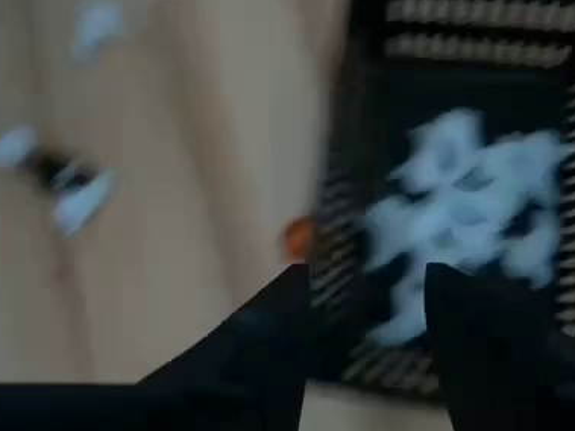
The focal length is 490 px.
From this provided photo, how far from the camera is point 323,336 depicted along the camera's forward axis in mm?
180

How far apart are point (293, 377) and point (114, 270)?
18.4cm

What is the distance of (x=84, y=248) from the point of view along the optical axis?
0.250 meters

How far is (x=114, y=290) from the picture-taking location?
0.244 metres

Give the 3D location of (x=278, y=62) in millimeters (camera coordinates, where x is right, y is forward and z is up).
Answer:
(-4, 246, 76)

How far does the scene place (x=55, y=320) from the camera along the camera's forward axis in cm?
24.8

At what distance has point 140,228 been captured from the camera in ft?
0.809

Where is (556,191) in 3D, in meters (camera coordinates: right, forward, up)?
(0.114, 0.203, 0.010)

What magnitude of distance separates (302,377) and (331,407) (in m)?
0.138

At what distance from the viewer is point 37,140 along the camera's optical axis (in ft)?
0.866

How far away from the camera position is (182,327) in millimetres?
235

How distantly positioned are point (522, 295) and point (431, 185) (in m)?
0.059

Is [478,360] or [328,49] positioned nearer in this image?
[478,360]

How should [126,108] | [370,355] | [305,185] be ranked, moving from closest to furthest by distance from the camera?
[370,355] → [305,185] → [126,108]

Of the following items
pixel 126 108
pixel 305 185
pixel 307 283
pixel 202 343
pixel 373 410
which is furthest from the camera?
pixel 126 108

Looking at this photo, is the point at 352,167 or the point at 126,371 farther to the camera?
the point at 126,371

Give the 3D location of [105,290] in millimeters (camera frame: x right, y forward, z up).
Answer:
(-87, 245, -36)

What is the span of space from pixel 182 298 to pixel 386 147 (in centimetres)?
11.7

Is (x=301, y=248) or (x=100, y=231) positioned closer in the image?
(x=301, y=248)

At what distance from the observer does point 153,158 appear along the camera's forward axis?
0.251 meters

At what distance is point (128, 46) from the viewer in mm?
263

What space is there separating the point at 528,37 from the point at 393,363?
0.143m

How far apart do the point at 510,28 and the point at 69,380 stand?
25.1 cm
